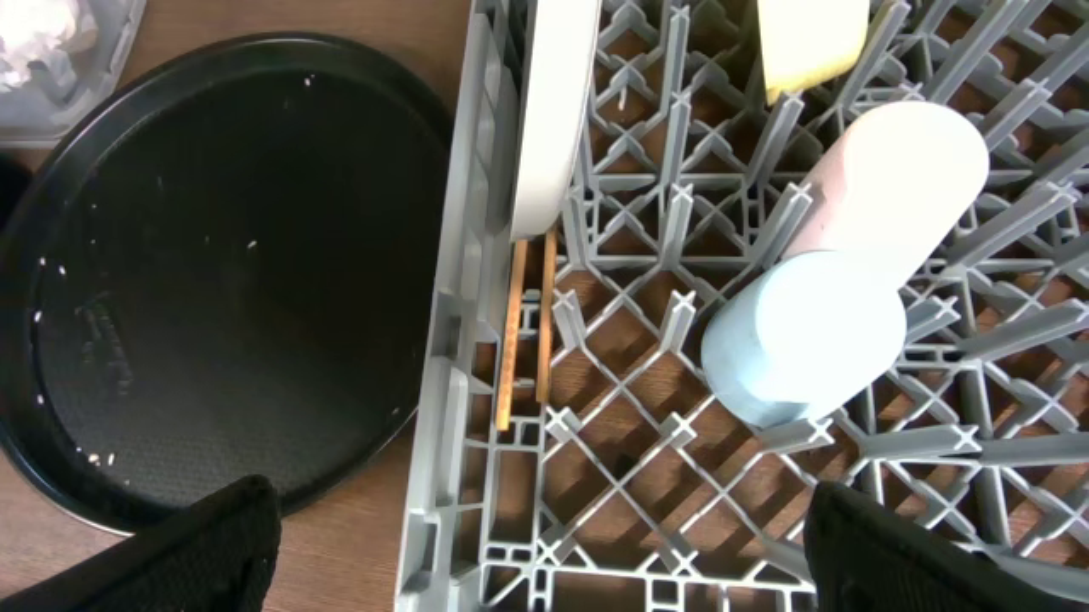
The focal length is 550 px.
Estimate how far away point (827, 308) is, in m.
0.22
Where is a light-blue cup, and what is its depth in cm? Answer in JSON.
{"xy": [803, 342], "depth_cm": 21.6}
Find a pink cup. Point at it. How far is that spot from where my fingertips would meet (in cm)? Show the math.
Where the fingertips would meet: at (538, 507), depth ~ 9.5 cm
Pink cup: at (902, 162), depth ~ 22.7 cm
Forward = object depth - fingertip depth = 22.7 - 9.5 = 13.2 cm
Right of the fingertips ~ 15.1 cm
Down from the fingertips ~ -9.4 cm
Total distance = sqrt(forward**2 + right**2 + down**2) = sqrt(13.2**2 + 15.1**2 + (-9.4)**2) = 22.1 cm
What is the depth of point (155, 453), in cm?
35.2
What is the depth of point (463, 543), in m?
0.30
